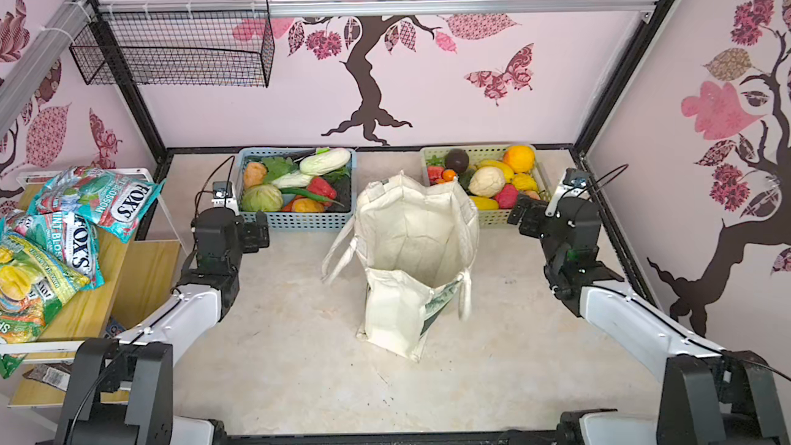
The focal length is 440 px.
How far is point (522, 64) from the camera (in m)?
1.104
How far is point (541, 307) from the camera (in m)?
0.943
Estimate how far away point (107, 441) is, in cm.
42.6
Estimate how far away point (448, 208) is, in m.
0.875
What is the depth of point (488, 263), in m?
1.019
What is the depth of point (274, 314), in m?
0.935
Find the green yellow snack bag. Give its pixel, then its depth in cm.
(20, 282), 55.0 cm
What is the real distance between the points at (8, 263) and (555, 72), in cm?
117.4
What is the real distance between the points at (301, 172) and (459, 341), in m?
0.519
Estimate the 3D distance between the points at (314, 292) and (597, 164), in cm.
85.7
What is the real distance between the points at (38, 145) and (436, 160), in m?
0.851
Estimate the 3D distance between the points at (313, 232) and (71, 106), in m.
0.562
